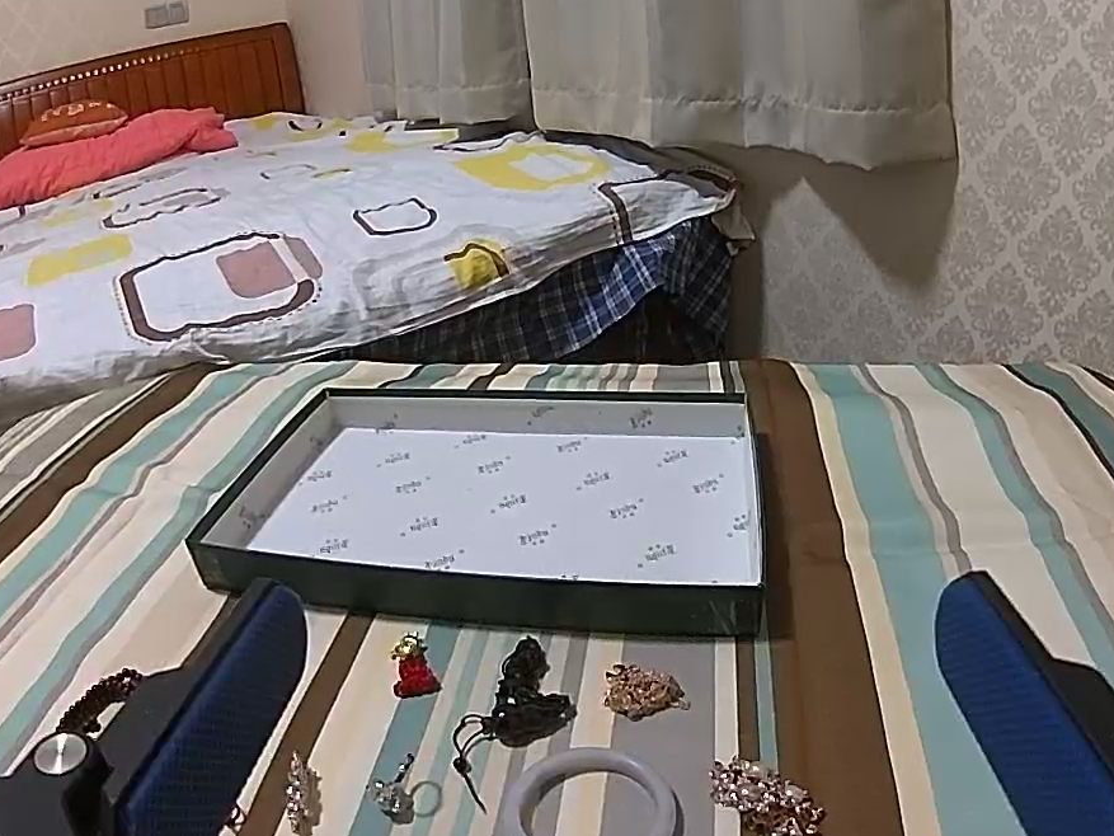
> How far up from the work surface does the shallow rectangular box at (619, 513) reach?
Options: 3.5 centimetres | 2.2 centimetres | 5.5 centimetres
3.5 centimetres
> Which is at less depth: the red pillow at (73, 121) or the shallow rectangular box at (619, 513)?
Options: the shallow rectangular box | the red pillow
the shallow rectangular box
